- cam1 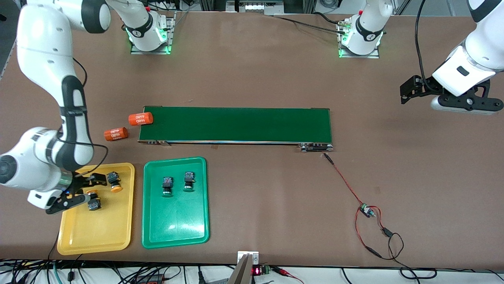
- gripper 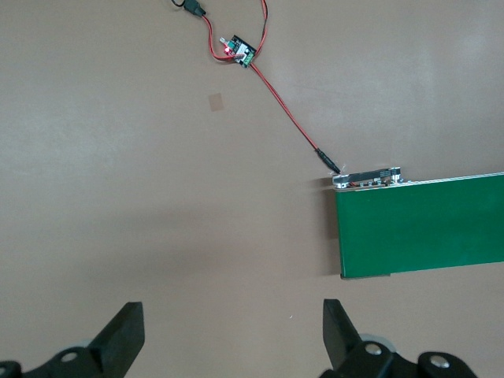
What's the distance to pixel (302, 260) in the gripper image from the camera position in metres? 0.587m
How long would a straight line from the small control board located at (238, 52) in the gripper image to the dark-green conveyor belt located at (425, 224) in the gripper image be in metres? 0.429m
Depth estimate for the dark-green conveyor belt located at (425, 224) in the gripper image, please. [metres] 0.499m
